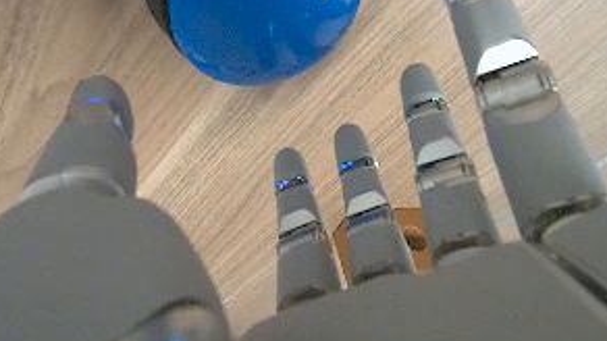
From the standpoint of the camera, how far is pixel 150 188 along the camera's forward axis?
281 mm

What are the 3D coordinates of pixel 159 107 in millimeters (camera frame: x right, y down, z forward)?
(-75, -30, 230)

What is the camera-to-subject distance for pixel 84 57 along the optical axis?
0.194m

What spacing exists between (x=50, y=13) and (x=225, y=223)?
0.638 ft

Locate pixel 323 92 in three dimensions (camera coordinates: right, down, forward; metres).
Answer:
(0.010, -0.040, 0.257)

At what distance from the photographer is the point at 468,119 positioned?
317 millimetres

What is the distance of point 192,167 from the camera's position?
276mm

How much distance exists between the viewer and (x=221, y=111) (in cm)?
24.5

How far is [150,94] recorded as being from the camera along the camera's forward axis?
22.2cm

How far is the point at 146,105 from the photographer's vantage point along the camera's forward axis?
0.744 feet

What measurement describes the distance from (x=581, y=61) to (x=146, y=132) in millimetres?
266

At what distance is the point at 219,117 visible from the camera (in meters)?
0.248

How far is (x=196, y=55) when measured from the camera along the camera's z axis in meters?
0.166

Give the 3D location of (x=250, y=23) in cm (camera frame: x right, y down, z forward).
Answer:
(-1.9, -4.7, 15.8)
